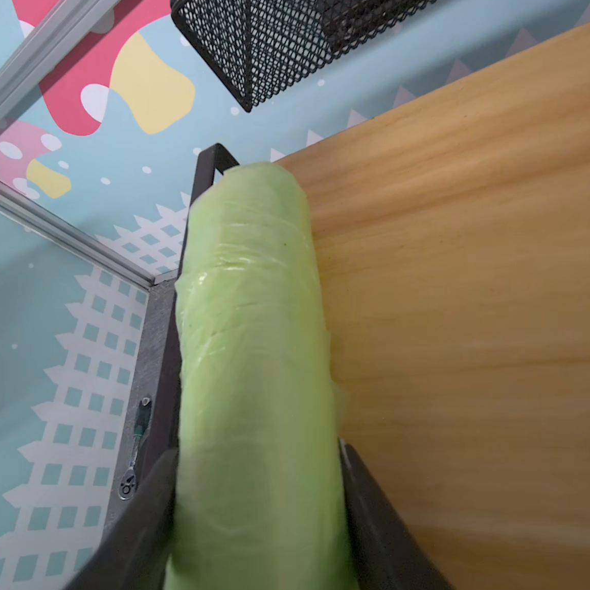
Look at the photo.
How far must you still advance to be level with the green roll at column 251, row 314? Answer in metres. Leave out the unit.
0.015

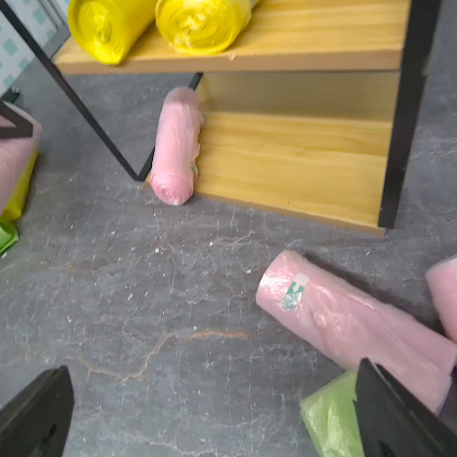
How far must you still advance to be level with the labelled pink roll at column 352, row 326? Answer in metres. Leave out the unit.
0.101

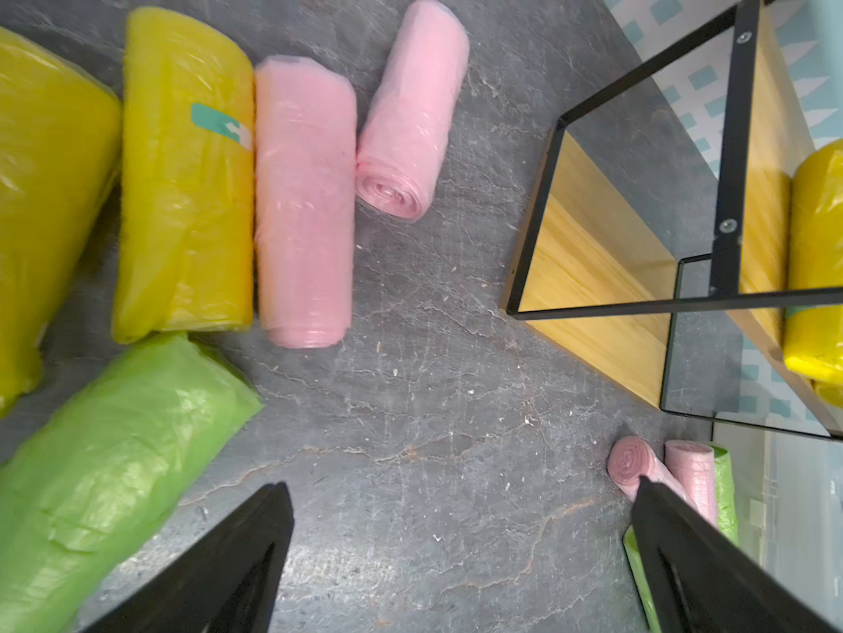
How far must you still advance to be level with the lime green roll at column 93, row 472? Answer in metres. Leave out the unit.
0.028

